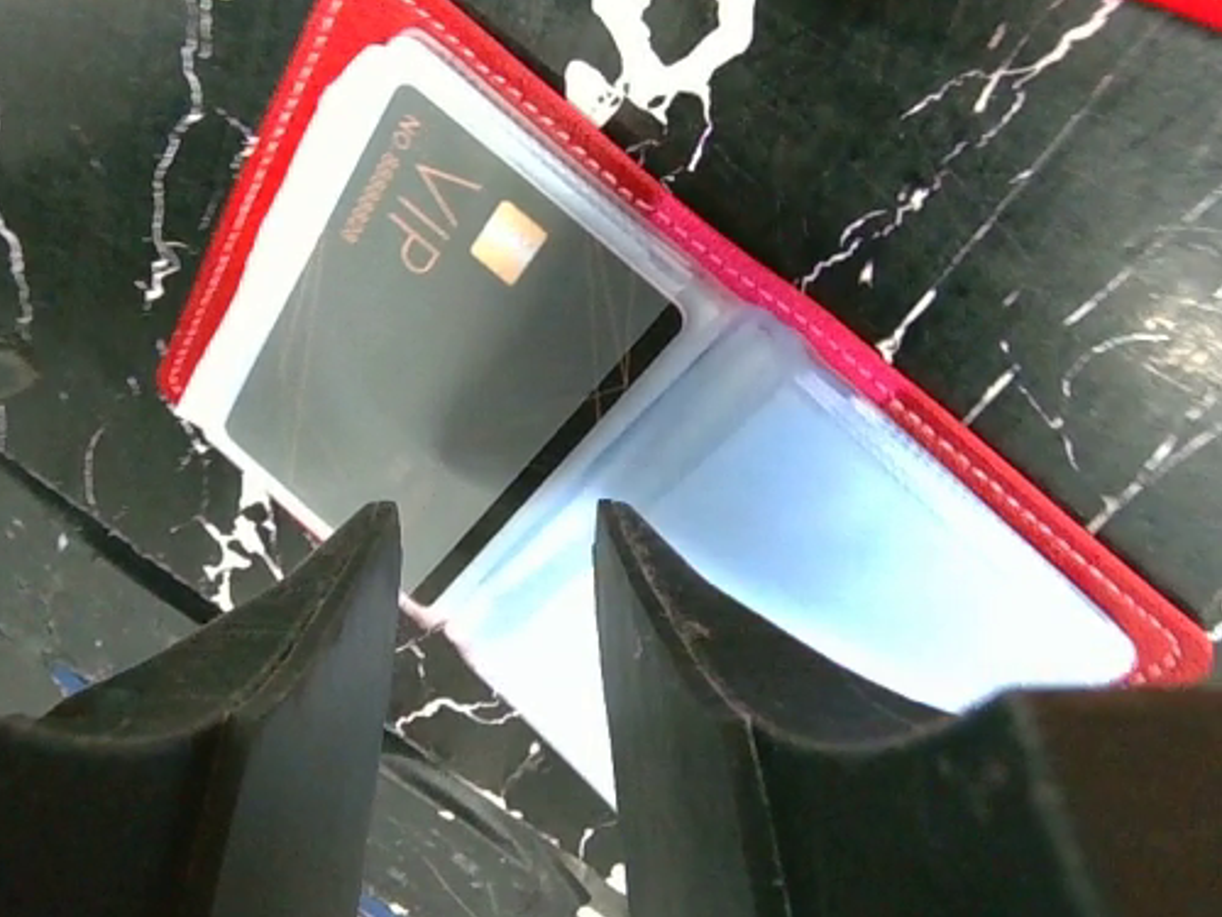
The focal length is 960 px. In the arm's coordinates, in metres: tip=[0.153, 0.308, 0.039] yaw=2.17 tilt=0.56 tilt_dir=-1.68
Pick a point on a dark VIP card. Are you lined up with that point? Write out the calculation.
Dark VIP card: pixel (463, 328)
Going straight down, the gripper lands at: (533, 479)
Offset right in the image ≈ -0.013 m
Offset up in the image ≈ 0.025 m
Image right, in the arm's axes = (cos(yaw), sin(yaw)) = (cos(2.17), sin(2.17)) = (-0.564, 0.826)
Image up, in the arm's axes = (-sin(yaw), cos(yaw)) = (-0.826, -0.564)
Move = offset right × image right + offset up × image up = -0.013 × (-0.564, 0.826) + 0.025 × (-0.826, -0.564) = (-0.013, -0.025) m
Goal = tip + move = (0.153, 0.308) + (-0.013, -0.025) = (0.140, 0.283) m
Length of the move = √((-0.013)² + (-0.025)²) = 0.028 m
Lined up (within 0.02 m)? 0.028 ≥ 0.02, so no
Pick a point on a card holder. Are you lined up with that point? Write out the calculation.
Card holder: pixel (810, 480)
Going straight down, the gripper lands at: (533, 479)
Offset right in the image ≈ 0.043 m
Offset up in the image ≈ 0.012 m
Image right, in the arm's axes = (cos(yaw), sin(yaw)) = (cos(2.17), sin(2.17)) = (-0.564, 0.826)
Image up, in the arm's axes = (-sin(yaw), cos(yaw)) = (-0.826, -0.564)
Move = offset right × image right + offset up × image up = 0.043 × (-0.564, 0.826) + 0.012 × (-0.826, -0.564) = (-0.034, 0.029) m
Goal = tip + move = (0.153, 0.308) + (-0.034, 0.029) = (0.119, 0.337) m
Length of the move = √((-0.034)² + 0.029²) = 0.045 m
Lined up (within 0.02 m)? 0.045 ≥ 0.02, so no
